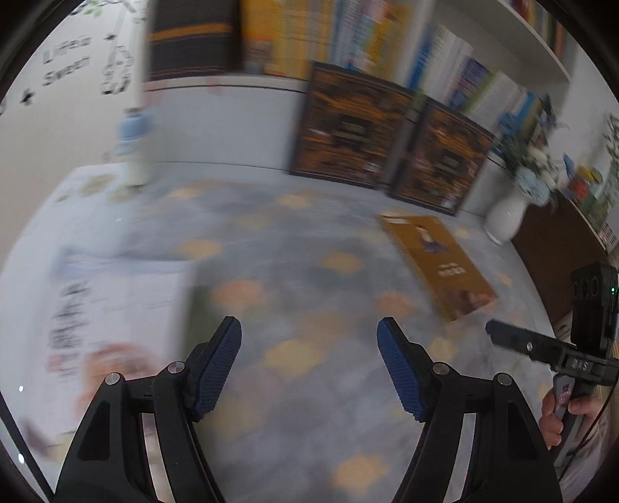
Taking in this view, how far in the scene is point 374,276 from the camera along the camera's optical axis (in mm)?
320

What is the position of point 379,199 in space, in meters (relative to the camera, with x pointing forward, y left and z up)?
(0.468, -0.150, 0.123)

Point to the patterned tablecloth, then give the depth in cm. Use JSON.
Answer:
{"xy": [294, 248], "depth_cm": 32.6}

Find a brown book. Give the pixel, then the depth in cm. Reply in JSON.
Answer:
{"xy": [437, 267], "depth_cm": 35.3}

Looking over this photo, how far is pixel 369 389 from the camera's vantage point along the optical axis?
0.708ft

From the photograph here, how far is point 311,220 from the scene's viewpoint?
0.38 metres

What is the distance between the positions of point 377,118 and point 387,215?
187 mm

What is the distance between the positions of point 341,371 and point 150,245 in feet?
0.94

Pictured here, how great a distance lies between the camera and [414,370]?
7.2 centimetres

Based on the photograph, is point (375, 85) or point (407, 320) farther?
point (375, 85)

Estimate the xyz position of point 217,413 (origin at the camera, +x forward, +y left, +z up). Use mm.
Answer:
(172, 81, -141)

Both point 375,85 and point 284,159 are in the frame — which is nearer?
point 375,85

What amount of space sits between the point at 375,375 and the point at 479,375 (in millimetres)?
171

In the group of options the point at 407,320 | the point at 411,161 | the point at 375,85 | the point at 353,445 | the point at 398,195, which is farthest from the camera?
the point at 398,195

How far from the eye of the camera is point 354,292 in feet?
0.97

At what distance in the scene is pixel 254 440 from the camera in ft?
0.54

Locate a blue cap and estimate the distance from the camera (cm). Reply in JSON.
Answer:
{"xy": [135, 126], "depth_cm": 27.6}

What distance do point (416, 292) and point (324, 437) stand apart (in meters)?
0.23

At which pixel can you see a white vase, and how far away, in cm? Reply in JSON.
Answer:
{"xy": [505, 219], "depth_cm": 44.1}

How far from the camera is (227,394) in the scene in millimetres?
188

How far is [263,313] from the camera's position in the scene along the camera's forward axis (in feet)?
0.82
